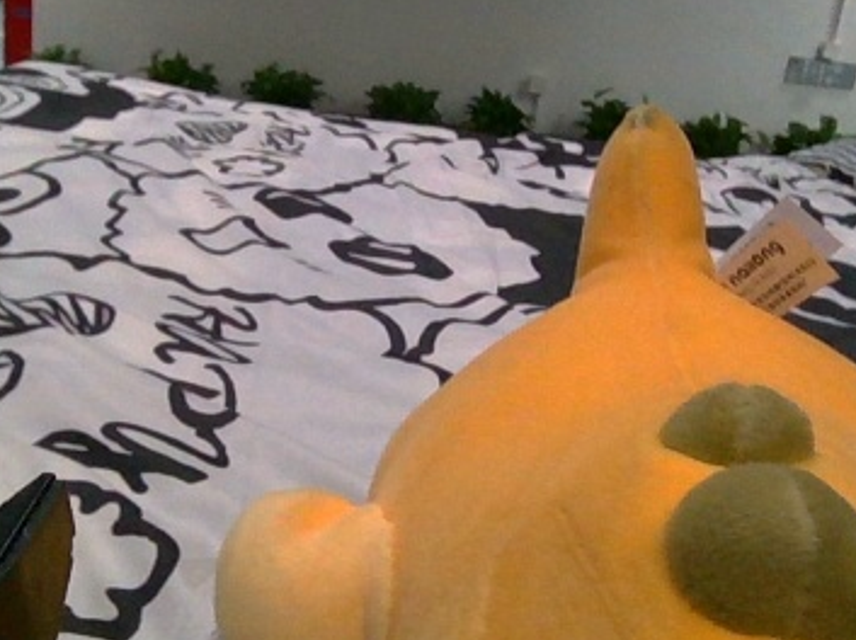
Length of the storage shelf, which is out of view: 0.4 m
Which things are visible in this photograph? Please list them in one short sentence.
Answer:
The photograph shows a plush toy with a tag, a patterned fabric, a row of green foliage, and a wall.
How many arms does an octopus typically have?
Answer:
Eight arms
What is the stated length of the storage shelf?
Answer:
0.4 m
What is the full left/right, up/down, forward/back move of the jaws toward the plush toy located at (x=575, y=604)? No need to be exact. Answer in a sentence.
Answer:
Using the gripper's own axes, the move from the fingertips to the plush toy located at (x=575, y=604) is 15 mm to the right, 16 mm down and 2 mm forward.
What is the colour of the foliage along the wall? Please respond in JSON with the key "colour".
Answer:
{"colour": "green"}
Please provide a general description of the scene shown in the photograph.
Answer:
A plush object with a tapered point and a printed tag rests on fabric bearing bold cartoon-style line drawings. Behind the fabric, a row of leafy green plants or plant-like decorations stands along a plain wall. Part of a dark-edged object is visible at the lower left.
